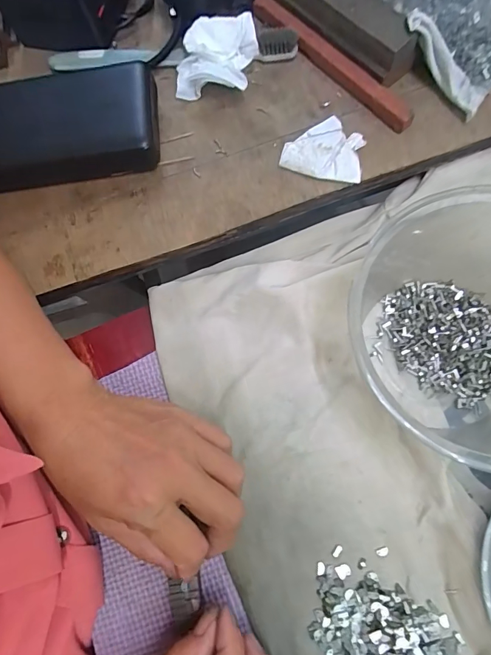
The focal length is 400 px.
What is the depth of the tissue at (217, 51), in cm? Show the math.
Edges: (199, 17), (199, 99)
Real span ≈ 5.7 cm
Span in the image = 99 - 17 = 82 px
Depth = focal length × real span / span in the image = 400 × 5.7 / 82 = 27.8 cm
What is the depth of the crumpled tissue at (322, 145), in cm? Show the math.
Edges: (283, 146), (364, 146)
Real span ≈ 5.4 cm
Span in the image = 364 - 283 = 81 px
Depth = focal length × real span / span in the image = 400 × 5.4 / 81 = 26.7 cm
